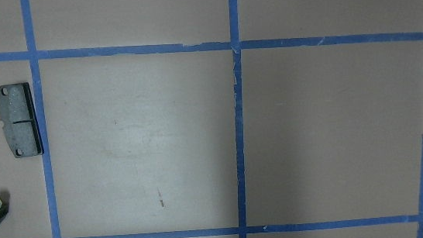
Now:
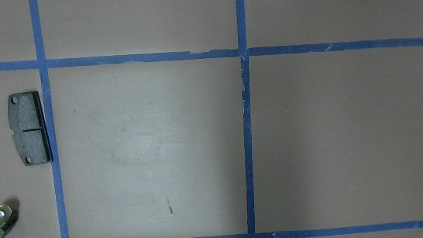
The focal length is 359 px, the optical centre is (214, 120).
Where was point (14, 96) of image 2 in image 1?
[4, 87]
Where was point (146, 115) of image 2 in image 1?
[137, 107]
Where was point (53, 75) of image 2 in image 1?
[43, 67]
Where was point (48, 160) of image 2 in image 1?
[38, 152]
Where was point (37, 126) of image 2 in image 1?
[27, 118]
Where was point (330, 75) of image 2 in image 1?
[322, 69]
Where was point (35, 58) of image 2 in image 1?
[25, 49]
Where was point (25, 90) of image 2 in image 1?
[16, 81]
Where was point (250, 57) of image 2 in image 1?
[242, 50]
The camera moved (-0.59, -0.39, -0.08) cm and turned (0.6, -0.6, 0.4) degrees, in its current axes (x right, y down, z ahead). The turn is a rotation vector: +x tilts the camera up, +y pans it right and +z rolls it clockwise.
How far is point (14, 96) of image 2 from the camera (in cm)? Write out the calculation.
Same point in image 1: (4, 87)
Lens distortion: small
Without the rotation = (4, 87) rotated by (-0.6, 0.6, -0.4) degrees = (9, 92)
Parallax in x = 9 − 14 = -5 px, too small to triangulate
Depth ≈ 43.1 cm
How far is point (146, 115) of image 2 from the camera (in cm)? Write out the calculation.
Same point in image 1: (137, 107)
Lens distortion: small
Without the rotation = (137, 107) rotated by (-0.6, 0.6, -0.4) degrees = (141, 111)
Parallax in x = 141 − 146 = -5 px, too small to triangulate
Depth ≈ 44.5 cm
